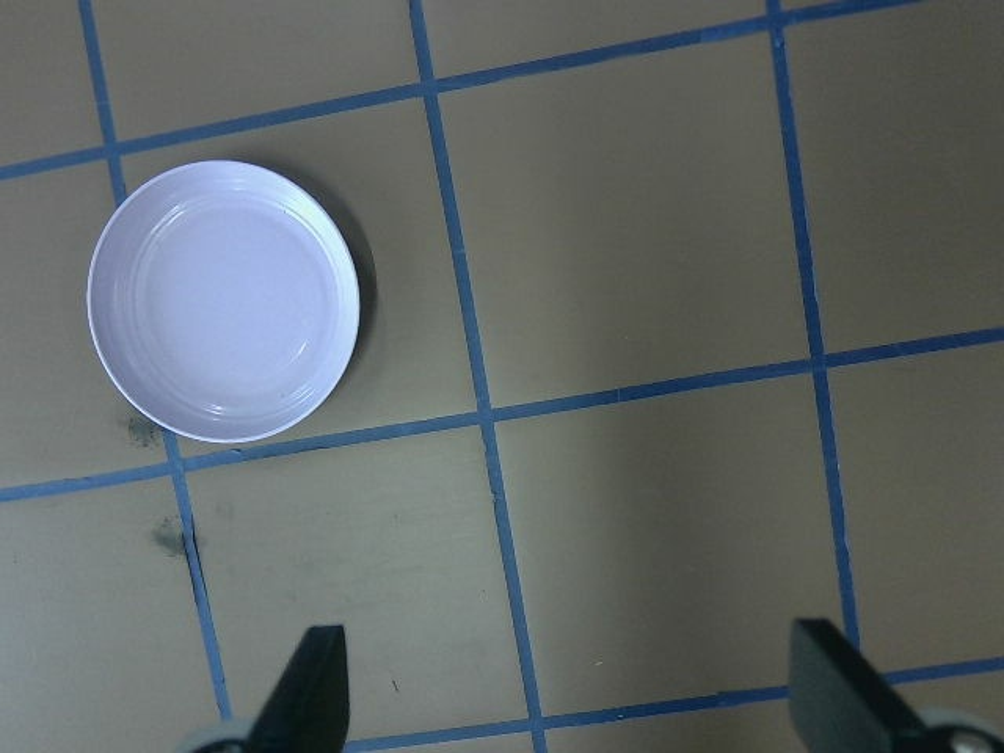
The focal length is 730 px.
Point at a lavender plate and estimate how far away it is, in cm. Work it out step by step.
Position in the image: (223, 301)
Edge pixels: (222, 160), (222, 443)
Apparent size = 443 - 160 = 283 px
Actual size: about 20.0 cm
Distance from the camera = focal length * actual size / apparent size = 730 * 20.0 / 283 = 51.6 cm
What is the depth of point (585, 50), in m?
0.51
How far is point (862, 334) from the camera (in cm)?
51.0
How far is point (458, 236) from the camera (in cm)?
52.3
